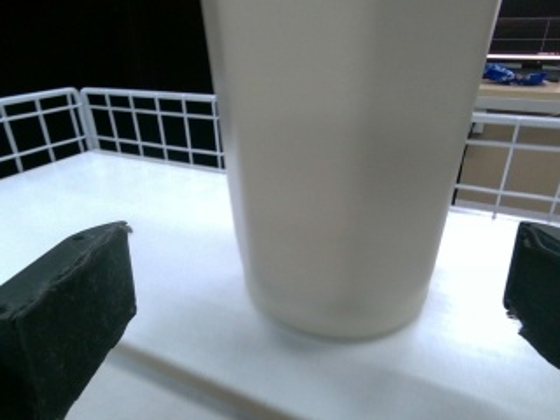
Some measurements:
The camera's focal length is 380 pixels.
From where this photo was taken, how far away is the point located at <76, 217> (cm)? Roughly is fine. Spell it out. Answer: twenty centimetres
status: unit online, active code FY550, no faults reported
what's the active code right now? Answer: the active code is FY550.
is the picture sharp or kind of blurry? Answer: it's a bit soft and blurry, especially on the pale container up close.
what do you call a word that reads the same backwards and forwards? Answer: a palindrome
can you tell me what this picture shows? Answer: a close-up of a pale, tapered container standing on a white surface between two dark gripper fingers, with a white wire grid behind it.
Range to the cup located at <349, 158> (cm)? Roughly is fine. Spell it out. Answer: nine centimetres
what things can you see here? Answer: a pale cup-like container, two dark gripper fingers, a white surface, a white wire grid fence and something blue in the background.
